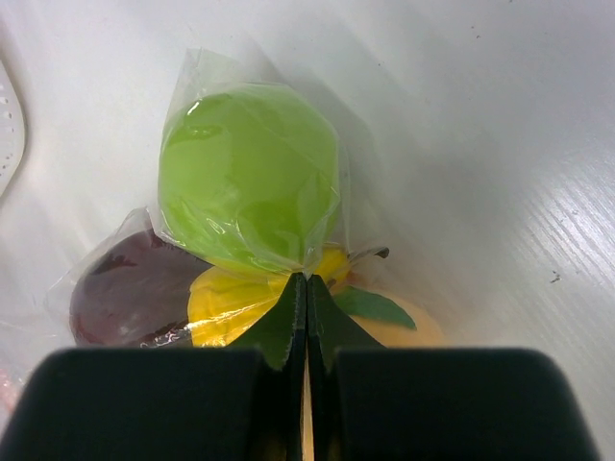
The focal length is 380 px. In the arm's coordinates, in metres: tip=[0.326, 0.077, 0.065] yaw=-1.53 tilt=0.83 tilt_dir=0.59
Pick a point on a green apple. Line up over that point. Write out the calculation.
Green apple: pixel (248, 182)
Where the gripper would land: (359, 254)
Gap right in the image: about -0.017 m
Gap up in the image: about 0.040 m
Image right, in the arm's axes = (cos(yaw), sin(yaw)) = (cos(-1.53), sin(-1.53)) = (0.041, -0.999)
Image up, in the arm's axes = (-sin(yaw), cos(yaw)) = (0.999, 0.041)
Move = gap right * image right + gap up * image up = -0.017 * (0.041, -0.999) + 0.040 * (0.999, 0.041) = (0.039, 0.019) m
Target = tip + move = (0.326, 0.077) + (0.039, 0.019) = (0.365, 0.096) m
Length of the move = sqrt(0.039^2 + 0.019^2) = 0.043 m
Lined up already (within 0.02 m)? 0.043 >= 0.02, so no
